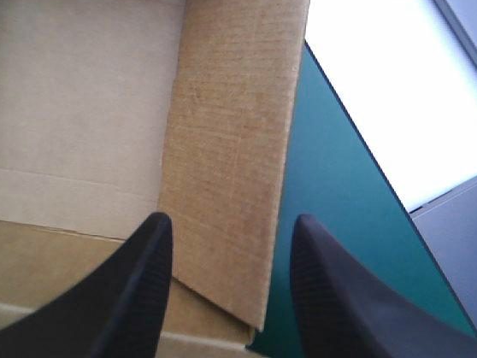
**Tell me the sideways offset of the box located at (x=78, y=136) relative to the end effector. No need to be exact.**
11 centimeters to the left

**If the hand keeps moving straight where it points, how far until the fingertips are level with the box located at (x=78, y=136)? No need to be exact.**
approx. 18 centimeters

